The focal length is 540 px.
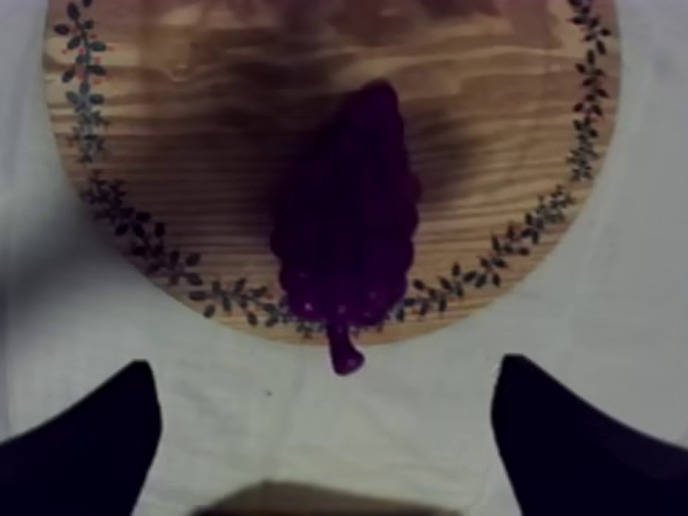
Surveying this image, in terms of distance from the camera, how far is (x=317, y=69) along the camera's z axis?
24.2cm

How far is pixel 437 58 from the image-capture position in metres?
0.25

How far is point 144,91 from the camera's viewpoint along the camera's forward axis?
22.5 centimetres

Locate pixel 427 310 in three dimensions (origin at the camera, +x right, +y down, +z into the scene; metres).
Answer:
(0.045, 0.028, 0.284)

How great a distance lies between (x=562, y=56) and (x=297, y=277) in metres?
0.18

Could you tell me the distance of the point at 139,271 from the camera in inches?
10.03

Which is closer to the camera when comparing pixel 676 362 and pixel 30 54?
pixel 30 54

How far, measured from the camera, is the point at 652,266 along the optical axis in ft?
1.06

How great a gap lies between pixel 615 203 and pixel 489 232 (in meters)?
0.10

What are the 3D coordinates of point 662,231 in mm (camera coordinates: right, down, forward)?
(216, -18, 316)

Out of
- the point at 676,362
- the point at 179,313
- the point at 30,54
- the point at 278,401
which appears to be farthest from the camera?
the point at 676,362

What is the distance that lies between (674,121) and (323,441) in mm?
305

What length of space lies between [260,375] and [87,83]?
179mm

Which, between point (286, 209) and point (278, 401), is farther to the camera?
point (278, 401)

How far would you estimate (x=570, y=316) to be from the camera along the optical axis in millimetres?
322

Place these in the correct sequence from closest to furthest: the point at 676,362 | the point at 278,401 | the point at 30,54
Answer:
the point at 30,54
the point at 278,401
the point at 676,362

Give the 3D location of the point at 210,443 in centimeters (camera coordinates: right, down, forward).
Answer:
(-8.0, 11.2, 30.0)

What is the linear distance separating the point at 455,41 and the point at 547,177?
0.295 ft

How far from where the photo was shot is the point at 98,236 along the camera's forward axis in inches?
9.67

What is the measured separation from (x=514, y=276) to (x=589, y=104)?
0.11 metres

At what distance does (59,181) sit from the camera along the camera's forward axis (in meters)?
0.23

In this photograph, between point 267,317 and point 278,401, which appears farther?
point 278,401

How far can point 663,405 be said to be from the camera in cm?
37.9
